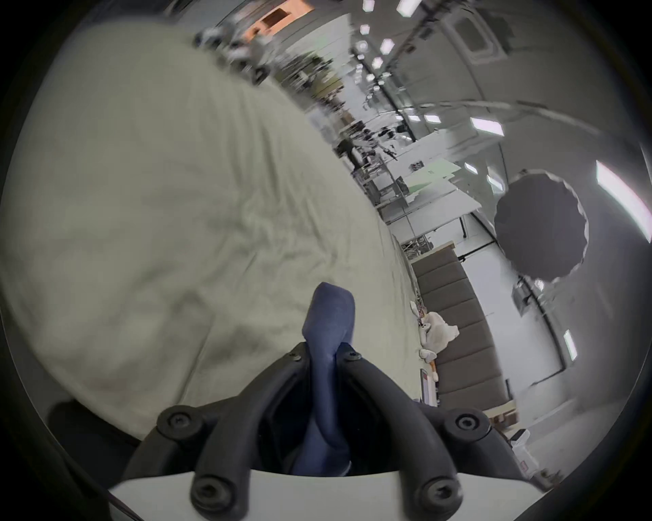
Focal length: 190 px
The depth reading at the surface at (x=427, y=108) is 480.7 cm.
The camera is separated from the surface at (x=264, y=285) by 22.0 cm.
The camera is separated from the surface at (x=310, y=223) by 37.6 cm.
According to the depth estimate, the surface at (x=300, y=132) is 60.7 cm from the camera.
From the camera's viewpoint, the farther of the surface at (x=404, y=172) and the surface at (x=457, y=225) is the surface at (x=457, y=225).
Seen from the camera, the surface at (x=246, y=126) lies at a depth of 32.3 cm.
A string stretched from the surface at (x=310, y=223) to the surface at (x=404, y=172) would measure 593.4 cm.
